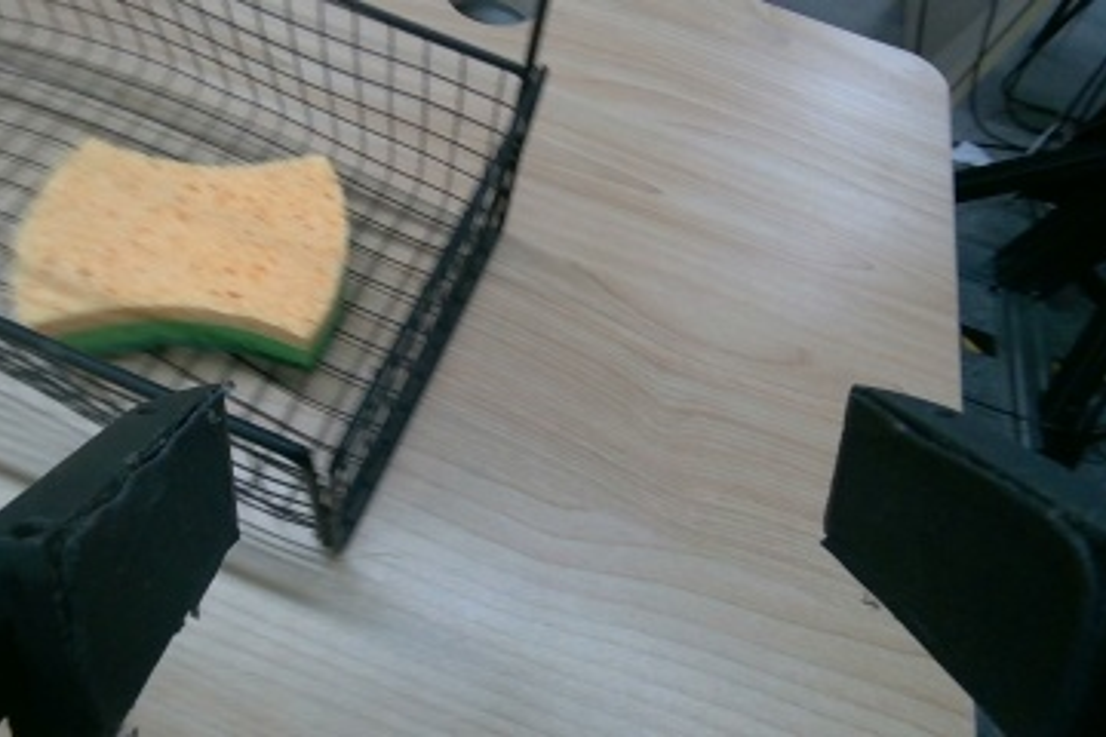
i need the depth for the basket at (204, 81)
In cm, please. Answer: Approx. 28.7 centimetres
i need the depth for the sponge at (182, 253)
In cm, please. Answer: Approx. 20.9 centimetres
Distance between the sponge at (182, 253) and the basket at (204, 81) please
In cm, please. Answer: Approx. 12.0 centimetres
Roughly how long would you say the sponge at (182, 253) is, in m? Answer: Approx. 0.101 metres
